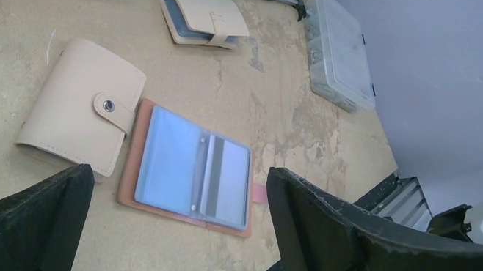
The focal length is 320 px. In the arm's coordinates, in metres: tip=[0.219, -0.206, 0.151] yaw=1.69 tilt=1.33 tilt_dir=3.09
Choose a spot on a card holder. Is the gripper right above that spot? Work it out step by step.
Card holder: at (196, 164)
Going straight down, the gripper lands at: (81, 210)
Offset right in the image ≈ 0.106 m
Offset up in the image ≈ 0.056 m
Image right, in the arm's axes = (cos(yaw), sin(yaw)) = (cos(1.69), sin(1.69)) = (-0.119, 0.993)
Image up, in the arm's axes = (-sin(yaw), cos(yaw)) = (-0.993, -0.119)
Move = offset right × image right + offset up × image up = 0.106 × (-0.119, 0.993) + 0.056 × (-0.993, -0.119) = (-0.068, 0.099) m
Goal = tip + move = (0.219, -0.206) + (-0.068, 0.099) = (0.151, -0.107) m
Distance to move = √((-0.068)² + 0.099²) = 0.120 m
Lined up (within 0.02 m)? 0.120 ≥ 0.02, so no
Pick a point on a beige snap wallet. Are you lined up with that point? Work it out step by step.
Beige snap wallet: at (77, 126)
Going straight down, the gripper lands at: (81, 210)
Offset right in the image ≈ -0.022 m
Offset up in the image ≈ 0.056 m
Image right, in the arm's axes = (cos(yaw), sin(yaw)) = (cos(1.69), sin(1.69)) = (-0.119, 0.993)
Image up, in the arm's axes = (-sin(yaw), cos(yaw)) = (-0.993, -0.119)
Move = offset right × image right + offset up × image up = -0.022 × (-0.119, 0.993) + 0.056 × (-0.993, -0.119) = (-0.053, -0.029) m
Goal = tip + move = (0.219, -0.206) + (-0.053, -0.029) = (0.166, -0.235) m
Distance to move = √((-0.053)² + (-0.029)²) = 0.060 m
Lined up (within 0.02 m)? 0.060 ≥ 0.02, so no
